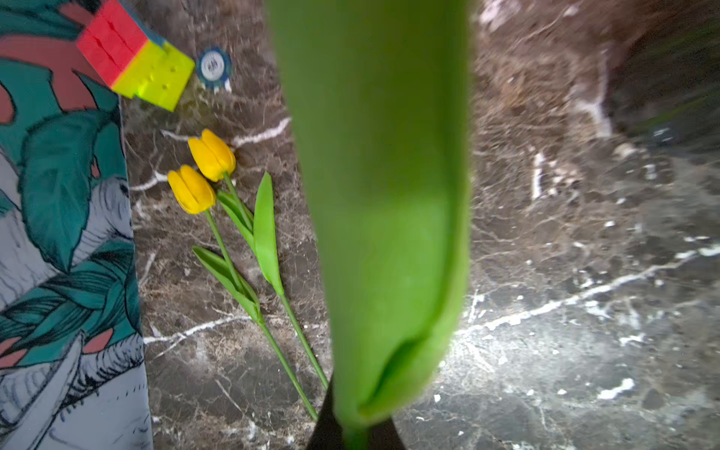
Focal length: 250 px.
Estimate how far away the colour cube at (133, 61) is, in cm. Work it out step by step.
Real size ≈ 5.7 cm
Edges: (111, 89), (153, 37)
Size in pixels = √((153 - 111)² + (89 - 37)²) = 67 px
Distance = focal length × real size / size in pixels = 250 × 5.7 / 67 = 21.3 cm
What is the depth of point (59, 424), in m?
0.252
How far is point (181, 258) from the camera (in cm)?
27.8
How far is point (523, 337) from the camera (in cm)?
22.9
